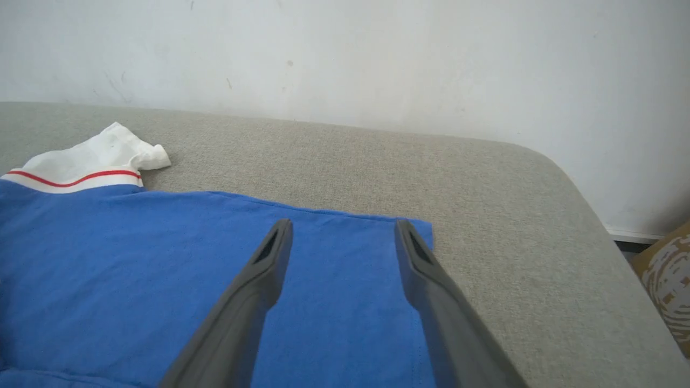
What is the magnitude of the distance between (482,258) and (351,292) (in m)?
0.125

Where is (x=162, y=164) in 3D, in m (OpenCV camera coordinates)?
(-0.205, -0.032, 0.297)

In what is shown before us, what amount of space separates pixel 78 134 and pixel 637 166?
37.95 inches

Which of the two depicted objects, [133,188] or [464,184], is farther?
[464,184]

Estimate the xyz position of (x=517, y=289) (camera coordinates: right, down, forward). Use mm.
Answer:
(148, 83, 223)

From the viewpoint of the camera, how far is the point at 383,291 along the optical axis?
212mm

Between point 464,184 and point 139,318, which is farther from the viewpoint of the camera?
point 464,184

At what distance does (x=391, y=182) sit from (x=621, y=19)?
1.355ft

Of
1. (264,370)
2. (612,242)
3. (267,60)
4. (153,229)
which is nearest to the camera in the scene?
(264,370)

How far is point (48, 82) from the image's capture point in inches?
21.69

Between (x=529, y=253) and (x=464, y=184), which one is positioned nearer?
(x=529, y=253)

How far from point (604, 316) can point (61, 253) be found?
0.464 meters

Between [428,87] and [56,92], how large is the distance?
2.661ft

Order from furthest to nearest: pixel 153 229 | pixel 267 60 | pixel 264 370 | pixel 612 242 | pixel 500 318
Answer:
1. pixel 267 60
2. pixel 612 242
3. pixel 153 229
4. pixel 500 318
5. pixel 264 370

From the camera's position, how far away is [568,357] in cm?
18.9

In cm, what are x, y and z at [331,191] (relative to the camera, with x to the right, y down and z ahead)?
(-1.3, -0.2, 28.7)

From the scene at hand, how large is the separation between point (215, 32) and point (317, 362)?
504 millimetres

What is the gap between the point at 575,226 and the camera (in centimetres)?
28.8

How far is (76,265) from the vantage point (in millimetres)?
208

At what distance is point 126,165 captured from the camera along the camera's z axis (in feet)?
0.928

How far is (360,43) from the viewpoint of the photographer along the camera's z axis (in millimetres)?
422

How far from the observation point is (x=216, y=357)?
2.23 inches

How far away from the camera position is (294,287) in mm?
209
